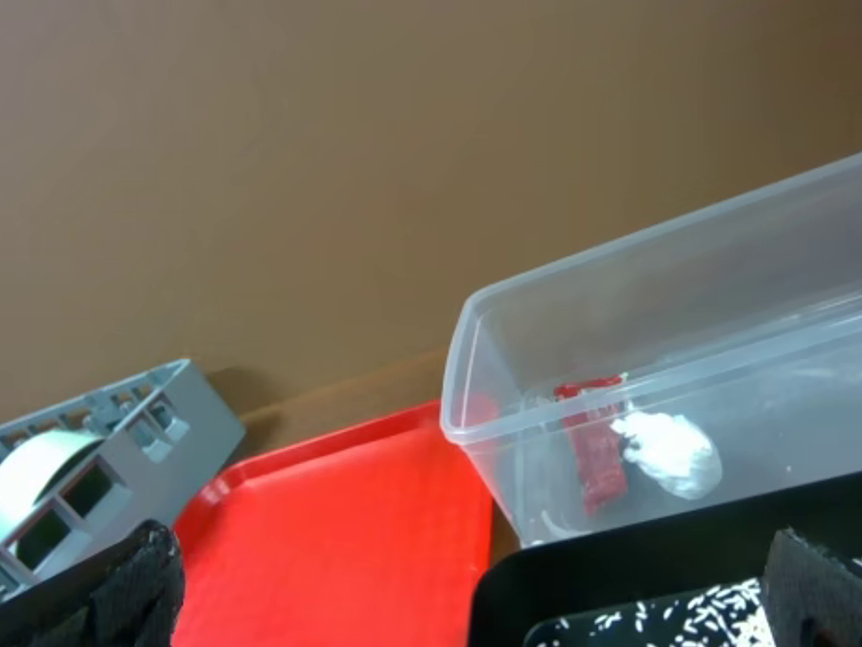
[request] Tell me whether the red tray @ (348, 505) is left or right of the end effector.
[reply] left
[request] How far must I push the gripper forward so the fingertips line up with the red tray @ (348, 505) (inches)?
[reply] 11.4
